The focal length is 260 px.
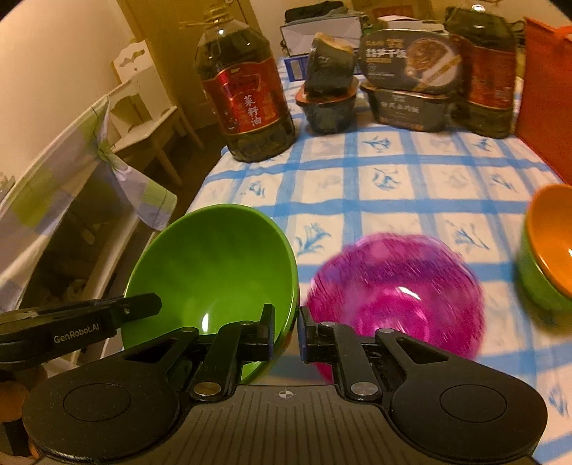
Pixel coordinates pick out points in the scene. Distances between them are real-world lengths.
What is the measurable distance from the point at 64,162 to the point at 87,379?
0.756m

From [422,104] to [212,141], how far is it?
64.52 inches

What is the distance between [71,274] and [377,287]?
111.6cm

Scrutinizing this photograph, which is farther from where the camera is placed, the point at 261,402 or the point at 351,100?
the point at 351,100

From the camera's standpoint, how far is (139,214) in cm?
80.6

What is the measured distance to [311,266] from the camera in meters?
0.348

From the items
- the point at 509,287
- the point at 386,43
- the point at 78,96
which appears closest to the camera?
the point at 509,287

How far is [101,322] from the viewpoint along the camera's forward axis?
13.0 cm

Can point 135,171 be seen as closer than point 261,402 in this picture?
No

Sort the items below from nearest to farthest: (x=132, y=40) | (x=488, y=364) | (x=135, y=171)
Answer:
(x=488, y=364) → (x=135, y=171) → (x=132, y=40)

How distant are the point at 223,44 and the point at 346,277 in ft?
1.437

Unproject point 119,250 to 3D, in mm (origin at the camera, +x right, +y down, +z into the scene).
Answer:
(-535, 10, 753)

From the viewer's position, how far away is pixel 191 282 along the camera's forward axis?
20.8 cm

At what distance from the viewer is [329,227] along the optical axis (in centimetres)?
37.9

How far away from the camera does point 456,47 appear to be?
1.011 feet

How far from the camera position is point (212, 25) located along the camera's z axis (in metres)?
0.357

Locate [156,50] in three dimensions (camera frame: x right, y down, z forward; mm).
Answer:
(-782, -1209, 1170)

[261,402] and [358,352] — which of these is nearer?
[261,402]

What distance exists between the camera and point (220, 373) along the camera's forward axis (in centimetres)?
6.4

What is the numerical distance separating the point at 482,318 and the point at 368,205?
0.237 meters

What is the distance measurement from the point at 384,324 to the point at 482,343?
0.397ft

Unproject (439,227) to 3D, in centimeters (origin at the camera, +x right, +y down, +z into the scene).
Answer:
(21.4, -2.8, 32.4)

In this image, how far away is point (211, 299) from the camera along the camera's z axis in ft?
0.694
